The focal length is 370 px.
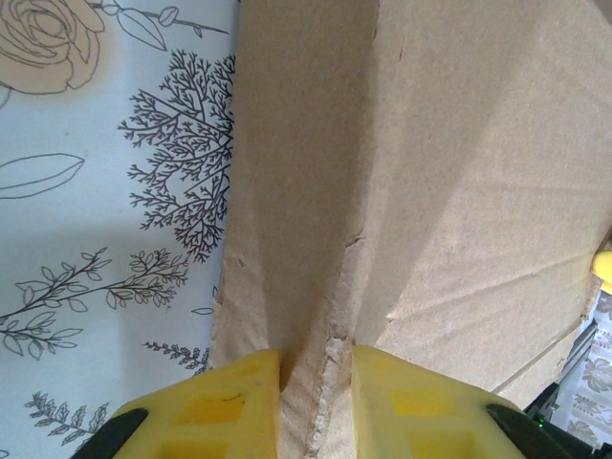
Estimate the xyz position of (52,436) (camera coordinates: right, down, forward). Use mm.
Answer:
(-69, 55, 99)

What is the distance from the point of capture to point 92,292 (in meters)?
0.10

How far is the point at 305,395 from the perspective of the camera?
9.0cm

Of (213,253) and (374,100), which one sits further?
(213,253)

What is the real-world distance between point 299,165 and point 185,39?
4.5 cm

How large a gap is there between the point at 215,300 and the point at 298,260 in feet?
0.14

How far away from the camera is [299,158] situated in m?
0.09

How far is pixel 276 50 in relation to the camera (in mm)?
90

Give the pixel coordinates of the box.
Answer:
(459, 191)

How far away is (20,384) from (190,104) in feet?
0.27

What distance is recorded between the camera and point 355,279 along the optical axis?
0.09 meters

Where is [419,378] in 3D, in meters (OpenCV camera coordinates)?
(0.022, 0.029, 0.073)

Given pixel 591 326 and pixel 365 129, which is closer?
pixel 365 129

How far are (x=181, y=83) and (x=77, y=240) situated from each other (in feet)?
0.16

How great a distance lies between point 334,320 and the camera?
86 millimetres

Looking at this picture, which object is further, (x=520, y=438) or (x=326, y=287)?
(x=326, y=287)

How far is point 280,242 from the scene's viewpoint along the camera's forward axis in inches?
3.84

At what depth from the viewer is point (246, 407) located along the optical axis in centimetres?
6.6
